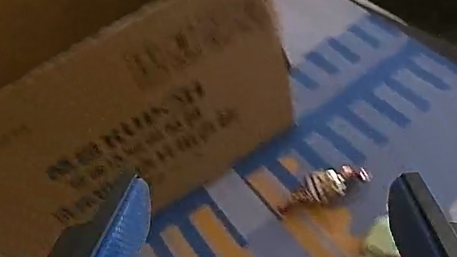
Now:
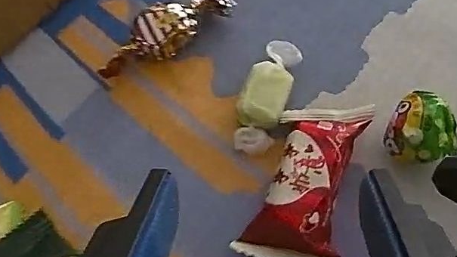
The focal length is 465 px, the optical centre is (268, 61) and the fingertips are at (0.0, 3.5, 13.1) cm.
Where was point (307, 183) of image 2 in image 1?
out of view
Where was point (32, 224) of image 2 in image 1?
out of view
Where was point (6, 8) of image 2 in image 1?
[215, 157]
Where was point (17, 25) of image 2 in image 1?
[219, 166]
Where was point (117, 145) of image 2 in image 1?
[283, 256]
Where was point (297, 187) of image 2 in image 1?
out of view
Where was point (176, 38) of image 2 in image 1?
[332, 197]
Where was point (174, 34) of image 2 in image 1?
[331, 194]
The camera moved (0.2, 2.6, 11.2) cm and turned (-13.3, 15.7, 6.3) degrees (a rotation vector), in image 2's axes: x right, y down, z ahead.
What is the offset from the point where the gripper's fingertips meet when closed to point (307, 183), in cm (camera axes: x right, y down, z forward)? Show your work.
Match in image 1: out of view, so can't triangulate
Estimated depth ≈ 14.4 cm
Right of the camera = (x − centre x) × depth / focal length = (307 − 268) × 14.4 / 465 = 1.2 cm
Down from the camera = (y − centre y) × depth / focal length = (183 − 61) × 14.4 / 465 = 3.8 cm
Offset = (right, down, depth) − fingertips = (1.2, 3.8, 14.4) − (0.0, 3.5, 13.1) = (1.2, 0.3, 1.3) cm
Between the fingers? maybe
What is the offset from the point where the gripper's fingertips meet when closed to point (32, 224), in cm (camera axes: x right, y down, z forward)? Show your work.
Match in image 1: out of view, so can't triangulate
Estimated depth ≈ 14.6 cm
Right of the camera ≈ -8.6 cm
Down from the camera ≈ 5.9 cm
Offset = (right, down, depth) − fingertips = (-8.6, 5.9, 14.6) − (0.0, 3.5, 13.1) = (-8.6, 2.4, 1.5) cm
Between the fingers? no
